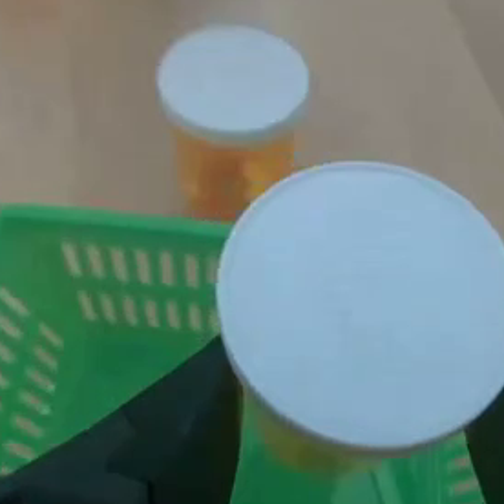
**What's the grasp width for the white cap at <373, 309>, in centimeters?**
4.3

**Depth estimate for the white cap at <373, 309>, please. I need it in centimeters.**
8.5

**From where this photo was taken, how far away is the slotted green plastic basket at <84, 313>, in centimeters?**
18.9

